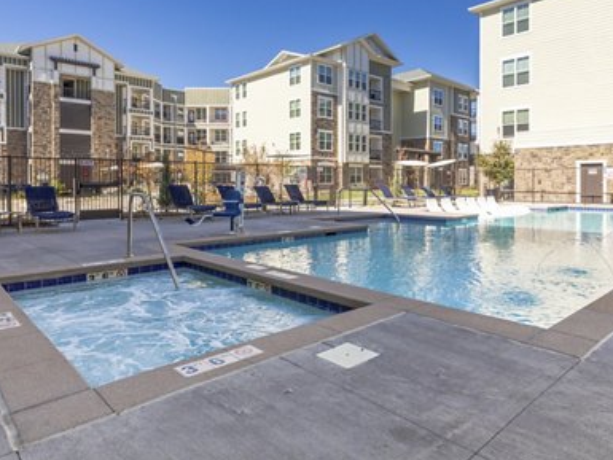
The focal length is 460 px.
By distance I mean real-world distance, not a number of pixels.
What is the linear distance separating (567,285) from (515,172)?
18.9m

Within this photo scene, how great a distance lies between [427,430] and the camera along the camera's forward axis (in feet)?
6.89

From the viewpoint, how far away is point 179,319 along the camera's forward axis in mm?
5083

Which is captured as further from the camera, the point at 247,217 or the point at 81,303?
the point at 247,217

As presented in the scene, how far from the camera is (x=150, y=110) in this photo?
39.0 m

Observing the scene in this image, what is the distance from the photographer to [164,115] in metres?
45.8

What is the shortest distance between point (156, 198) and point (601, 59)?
21.2 m

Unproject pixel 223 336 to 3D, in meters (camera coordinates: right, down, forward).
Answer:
(-0.79, 1.02, 4.58)

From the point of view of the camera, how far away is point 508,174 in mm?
24027

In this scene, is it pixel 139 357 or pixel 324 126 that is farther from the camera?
pixel 324 126

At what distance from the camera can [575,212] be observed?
17807mm

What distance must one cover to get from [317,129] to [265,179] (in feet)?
21.2

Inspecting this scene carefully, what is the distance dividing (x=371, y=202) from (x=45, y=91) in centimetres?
2422

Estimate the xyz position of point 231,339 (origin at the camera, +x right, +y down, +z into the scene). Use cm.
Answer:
(-70, 103, 449)

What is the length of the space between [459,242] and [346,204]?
40.9ft

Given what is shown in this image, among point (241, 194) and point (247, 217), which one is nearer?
point (241, 194)

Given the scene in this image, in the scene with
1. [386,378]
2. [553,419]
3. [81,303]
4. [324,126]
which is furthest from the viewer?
[324,126]

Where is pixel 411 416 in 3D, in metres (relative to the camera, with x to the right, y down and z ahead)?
(0.51, 0.89, 2.23)

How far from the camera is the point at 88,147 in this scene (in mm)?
34589

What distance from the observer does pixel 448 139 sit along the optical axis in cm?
3918

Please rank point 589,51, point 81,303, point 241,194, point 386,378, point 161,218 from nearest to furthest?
1. point 386,378
2. point 81,303
3. point 241,194
4. point 161,218
5. point 589,51

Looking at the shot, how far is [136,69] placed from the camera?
4121 cm

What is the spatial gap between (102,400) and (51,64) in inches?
1427
